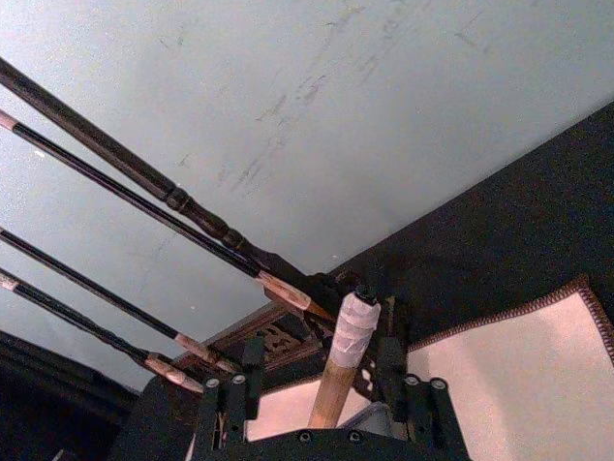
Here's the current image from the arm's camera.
Give me the range from the camera to the handle at 348,356.
Answer: That's 6.2 inches.
the depth at pixel 105,325?
Answer: Depth: 30.0 inches.
I'd like to know how much farther pixel 231,298 is than pixel 372,416 from where the camera is.
Answer: 14.7 inches.
depth check: pixel 178,166 vs pixel 269,92, which is farther
Answer: Pixel 178,166, I'd say.
Tell me how far into the scene pixel 157,111 sits, measured from the camera.
Answer: Somewhere near 14.9 inches.
